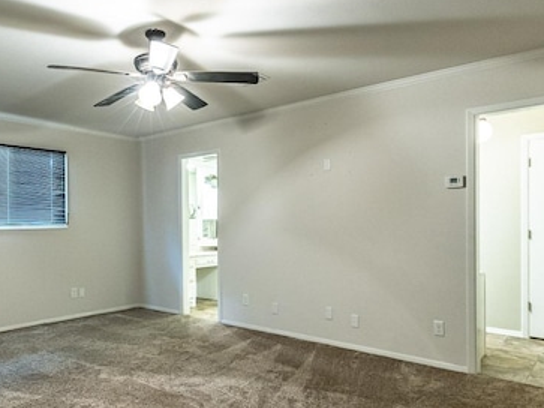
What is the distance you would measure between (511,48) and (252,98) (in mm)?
2170

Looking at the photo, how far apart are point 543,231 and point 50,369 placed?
498cm

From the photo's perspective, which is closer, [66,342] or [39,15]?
[39,15]

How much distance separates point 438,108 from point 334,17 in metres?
1.55

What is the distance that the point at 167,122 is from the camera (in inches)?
210

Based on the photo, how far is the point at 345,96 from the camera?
437cm

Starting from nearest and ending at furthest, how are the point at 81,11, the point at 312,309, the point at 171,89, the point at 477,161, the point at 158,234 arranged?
1. the point at 81,11
2. the point at 171,89
3. the point at 477,161
4. the point at 312,309
5. the point at 158,234

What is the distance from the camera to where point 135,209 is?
613 cm

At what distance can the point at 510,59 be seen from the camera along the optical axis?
3.60 m

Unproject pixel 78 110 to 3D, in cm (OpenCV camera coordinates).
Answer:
(-214, -103, 462)

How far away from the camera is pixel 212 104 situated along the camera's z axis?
4.59 metres

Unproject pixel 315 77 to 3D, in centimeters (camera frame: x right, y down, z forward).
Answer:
(36, -109, 389)

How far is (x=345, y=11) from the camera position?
8.87 feet

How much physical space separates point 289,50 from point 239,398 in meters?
2.53

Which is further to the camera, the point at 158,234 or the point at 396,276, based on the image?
the point at 158,234

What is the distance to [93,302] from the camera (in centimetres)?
553

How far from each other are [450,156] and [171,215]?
3.51 metres

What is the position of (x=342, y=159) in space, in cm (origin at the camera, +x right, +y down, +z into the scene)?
(67, -42, 438)

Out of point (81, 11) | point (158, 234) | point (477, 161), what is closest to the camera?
point (81, 11)

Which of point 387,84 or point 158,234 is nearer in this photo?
point 387,84

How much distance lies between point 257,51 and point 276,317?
2.82 metres

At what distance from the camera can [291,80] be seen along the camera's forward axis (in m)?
3.95

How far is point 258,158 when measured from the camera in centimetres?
497
